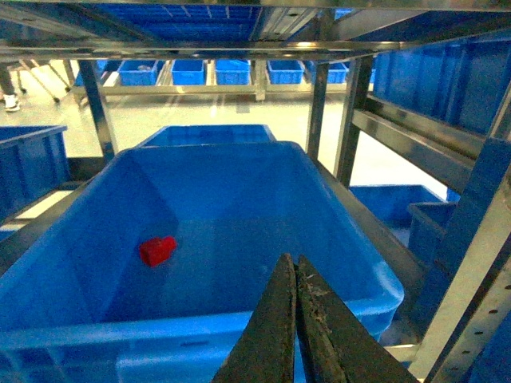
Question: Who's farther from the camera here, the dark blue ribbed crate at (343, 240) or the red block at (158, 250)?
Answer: the red block

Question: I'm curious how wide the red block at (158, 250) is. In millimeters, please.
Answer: 43 mm

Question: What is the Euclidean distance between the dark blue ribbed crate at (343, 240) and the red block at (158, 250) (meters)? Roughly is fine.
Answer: 0.32 m

